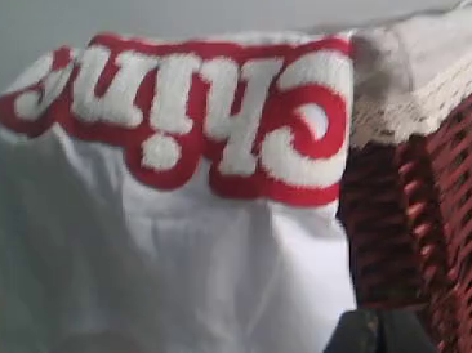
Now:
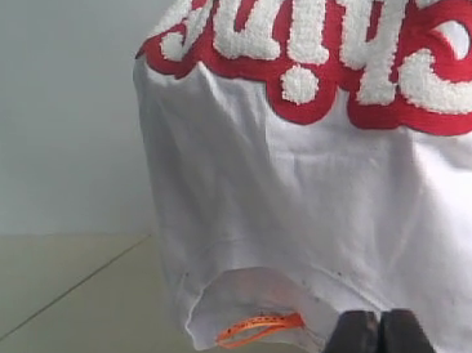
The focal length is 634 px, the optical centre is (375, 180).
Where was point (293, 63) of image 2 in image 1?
[155, 131]
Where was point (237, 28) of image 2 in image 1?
[98, 94]
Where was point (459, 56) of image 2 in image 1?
[318, 136]
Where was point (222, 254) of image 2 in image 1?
[70, 317]
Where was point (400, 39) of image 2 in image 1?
[262, 116]
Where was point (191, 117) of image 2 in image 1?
[46, 177]
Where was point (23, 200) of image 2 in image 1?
out of view
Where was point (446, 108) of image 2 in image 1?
[305, 183]
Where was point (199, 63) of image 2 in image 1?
[55, 125]
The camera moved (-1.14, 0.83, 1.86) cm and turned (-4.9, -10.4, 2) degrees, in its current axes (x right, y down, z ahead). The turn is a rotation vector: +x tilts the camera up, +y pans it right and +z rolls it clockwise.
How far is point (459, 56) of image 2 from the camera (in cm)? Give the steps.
Match in image 1: (318, 136)
Lens distortion: small
With the camera's turn undone = (318, 136) rotated by (4.9, 10.4, -2) degrees = (431, 81)
Disparity in x = 431 - 459 = -28 px
Pixels from centre = 431 - 375 = 56 px
Depth = (focal length · move right - pixels from centre · move ahead) / disparity = (634 · (-1.14) - 56 · 1.86) / (-28) = (-722.76 - 104.16) / (-28) = -826.92 / (-28) = 29.5 cm
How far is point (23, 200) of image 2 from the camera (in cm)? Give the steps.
Match in image 1: out of view, so can't triangulate
Depth by eye ≈ 131.0 cm
